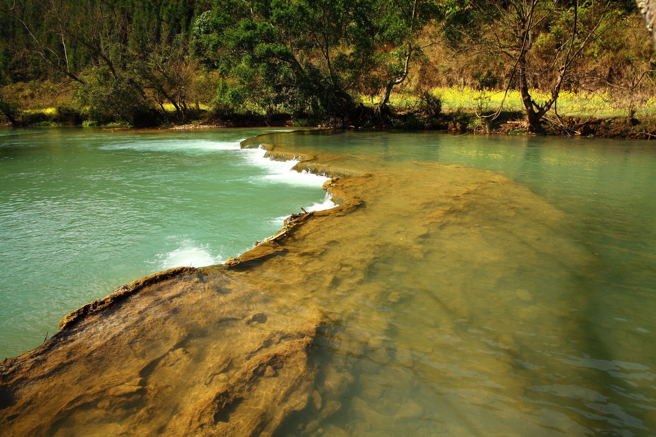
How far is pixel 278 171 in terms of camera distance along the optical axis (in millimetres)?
9555

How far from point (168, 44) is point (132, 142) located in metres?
20.3

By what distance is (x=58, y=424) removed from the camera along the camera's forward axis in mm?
2006

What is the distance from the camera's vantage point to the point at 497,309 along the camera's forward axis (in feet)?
9.82

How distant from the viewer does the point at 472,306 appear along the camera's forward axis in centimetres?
304

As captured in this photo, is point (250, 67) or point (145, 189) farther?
point (250, 67)

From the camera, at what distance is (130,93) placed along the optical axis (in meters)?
23.4

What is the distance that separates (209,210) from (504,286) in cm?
483

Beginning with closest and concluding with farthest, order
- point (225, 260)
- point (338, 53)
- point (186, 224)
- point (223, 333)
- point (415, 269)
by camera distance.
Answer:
point (223, 333) → point (415, 269) → point (225, 260) → point (186, 224) → point (338, 53)

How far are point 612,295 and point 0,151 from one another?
18980 millimetres

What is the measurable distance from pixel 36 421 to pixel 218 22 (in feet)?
67.5

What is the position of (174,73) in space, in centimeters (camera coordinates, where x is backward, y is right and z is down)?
(-2470, -1032, -977)

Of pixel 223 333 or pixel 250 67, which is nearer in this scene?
pixel 223 333

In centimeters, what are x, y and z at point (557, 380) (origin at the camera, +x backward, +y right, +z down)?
(-228, 142, 101)

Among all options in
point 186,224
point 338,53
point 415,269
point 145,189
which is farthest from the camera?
point 338,53

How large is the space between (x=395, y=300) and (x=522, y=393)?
1163 millimetres

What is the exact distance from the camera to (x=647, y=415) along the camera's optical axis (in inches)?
80.2

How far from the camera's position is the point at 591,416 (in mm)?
2039

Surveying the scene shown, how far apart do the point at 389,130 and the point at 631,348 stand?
17.9m

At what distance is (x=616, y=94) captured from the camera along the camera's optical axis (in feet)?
52.9

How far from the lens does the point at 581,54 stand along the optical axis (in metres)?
18.0

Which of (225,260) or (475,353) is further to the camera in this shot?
(225,260)

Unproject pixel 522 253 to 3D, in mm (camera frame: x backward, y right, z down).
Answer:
(-4000, 2120, 378)
